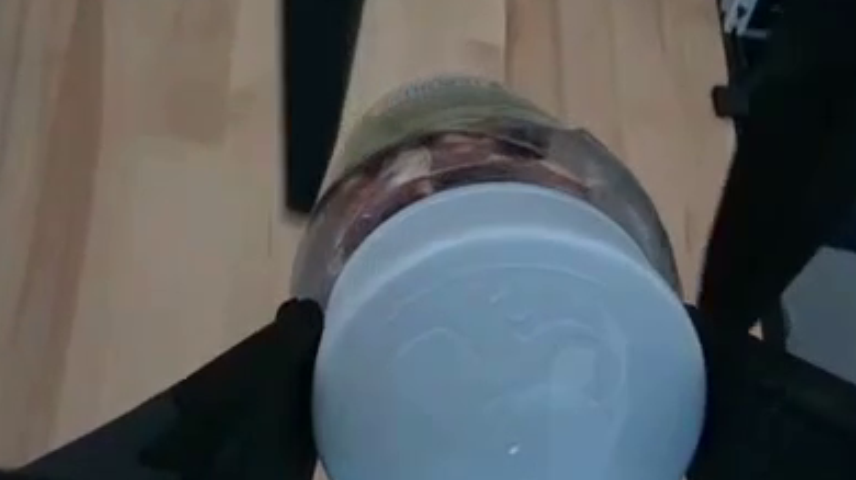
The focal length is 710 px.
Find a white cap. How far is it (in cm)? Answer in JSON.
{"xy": [512, 369], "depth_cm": 8.5}
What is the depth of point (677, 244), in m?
0.507
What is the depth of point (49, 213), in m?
0.380
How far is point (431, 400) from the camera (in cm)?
8.6
